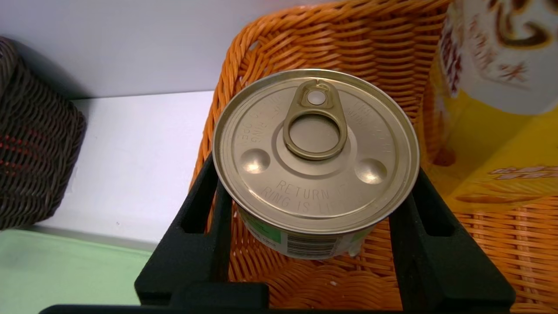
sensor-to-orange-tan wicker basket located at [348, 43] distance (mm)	186
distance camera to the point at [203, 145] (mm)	165
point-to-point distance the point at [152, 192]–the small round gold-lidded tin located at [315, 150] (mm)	233
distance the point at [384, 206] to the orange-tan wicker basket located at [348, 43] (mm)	136
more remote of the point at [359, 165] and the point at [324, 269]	point at [324, 269]
